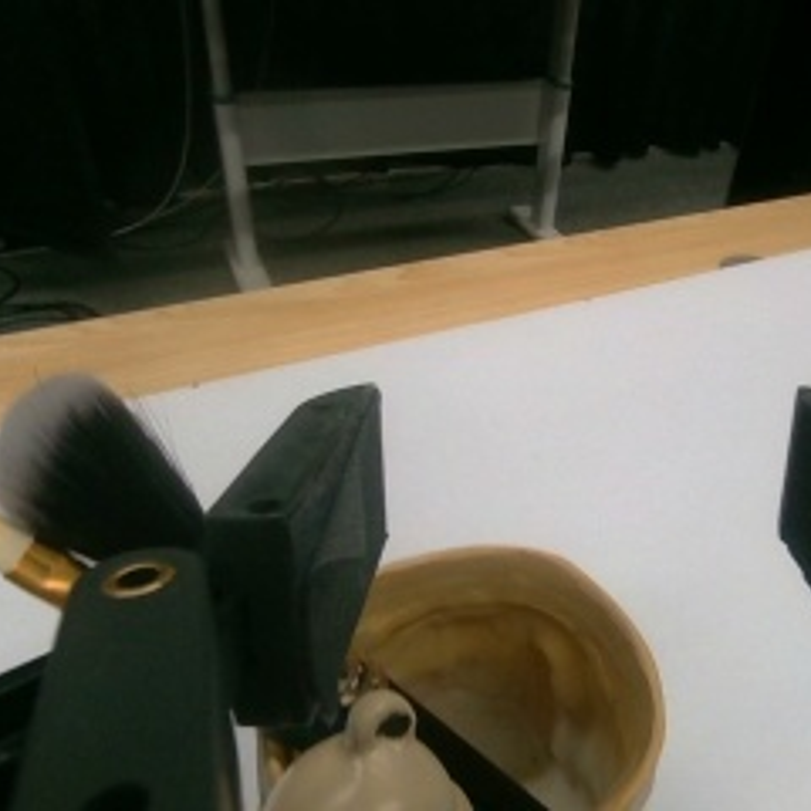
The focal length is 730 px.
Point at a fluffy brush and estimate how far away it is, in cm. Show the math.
Location: (86, 461)
Edges: (40, 542), (150, 432)
Size in pixels = √((150 - 40)² + (542 - 432)²) = 156 px
Actual size ≈ 2.1 cm
Depth = focal length · actual size / size in pixels = 730 · 2.1 / 156 = 9.8 cm
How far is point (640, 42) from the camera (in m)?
2.06
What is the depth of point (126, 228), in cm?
160.3
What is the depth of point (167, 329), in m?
0.37
